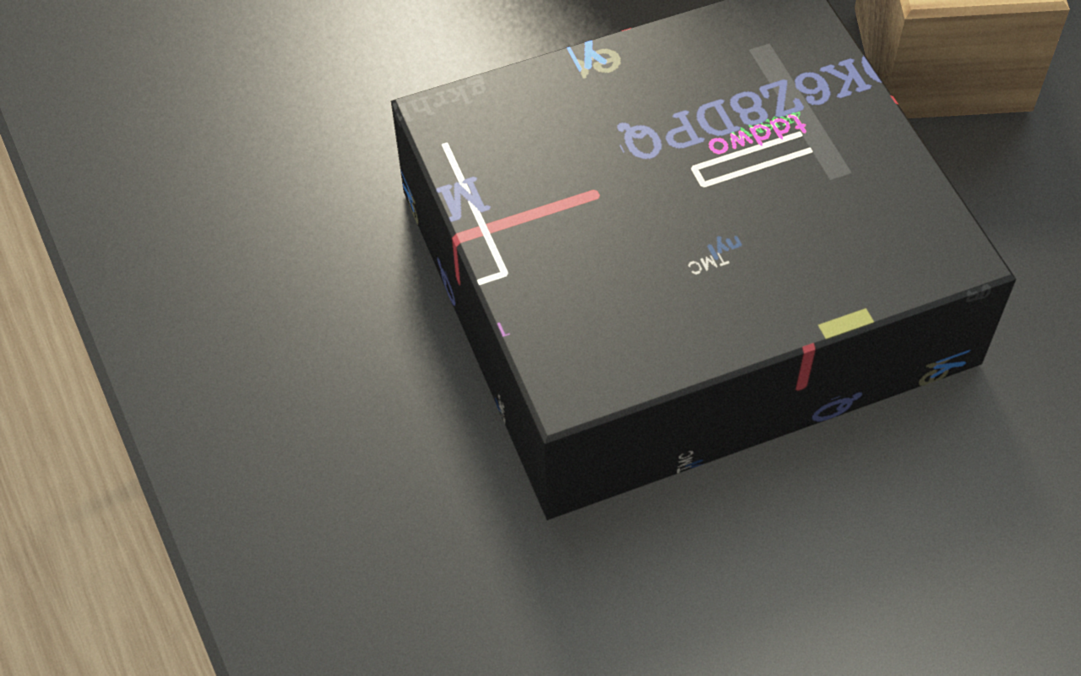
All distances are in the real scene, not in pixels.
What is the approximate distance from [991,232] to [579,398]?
0.327 feet

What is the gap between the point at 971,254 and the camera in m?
0.27

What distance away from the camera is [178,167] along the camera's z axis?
32.2cm

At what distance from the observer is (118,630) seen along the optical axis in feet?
3.83

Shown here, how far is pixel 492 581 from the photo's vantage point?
10.70 inches

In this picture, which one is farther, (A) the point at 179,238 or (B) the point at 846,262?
(A) the point at 179,238

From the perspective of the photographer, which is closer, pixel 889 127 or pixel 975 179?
pixel 889 127

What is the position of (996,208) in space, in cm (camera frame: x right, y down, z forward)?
(8.8, -2.5, 31.3)

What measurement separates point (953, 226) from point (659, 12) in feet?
0.31

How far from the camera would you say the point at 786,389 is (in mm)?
271

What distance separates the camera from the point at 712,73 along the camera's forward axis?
29.5 cm

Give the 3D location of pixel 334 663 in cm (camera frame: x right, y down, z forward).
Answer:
(-3.4, 5.3, 26.4)

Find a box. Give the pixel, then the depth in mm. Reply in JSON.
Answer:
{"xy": [692, 242], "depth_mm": 274}

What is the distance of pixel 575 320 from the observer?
0.27 meters

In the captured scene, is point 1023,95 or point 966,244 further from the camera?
point 1023,95

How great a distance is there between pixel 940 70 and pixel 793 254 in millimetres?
65

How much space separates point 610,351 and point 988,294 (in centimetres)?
6.5

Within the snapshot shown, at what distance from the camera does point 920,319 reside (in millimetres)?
269
